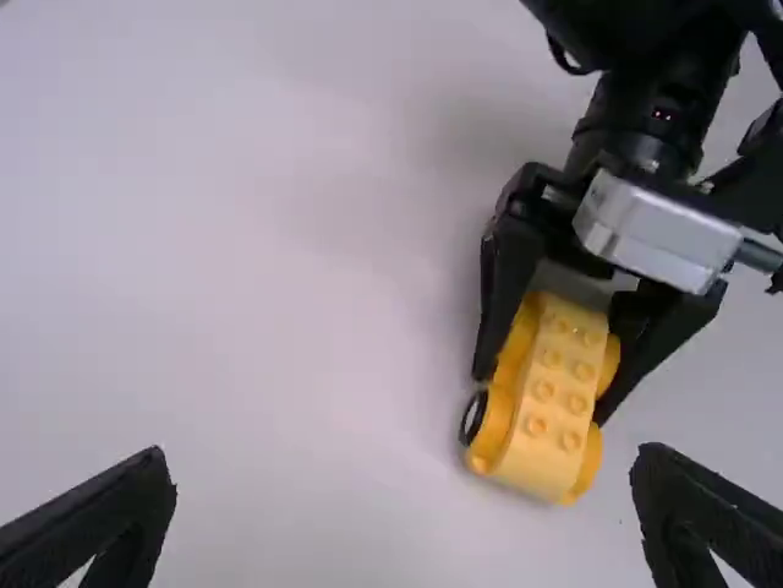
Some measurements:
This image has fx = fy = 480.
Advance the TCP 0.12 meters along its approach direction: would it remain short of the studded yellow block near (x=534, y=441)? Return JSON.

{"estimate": false}

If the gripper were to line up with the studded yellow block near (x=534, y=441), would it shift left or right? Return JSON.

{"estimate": "right"}

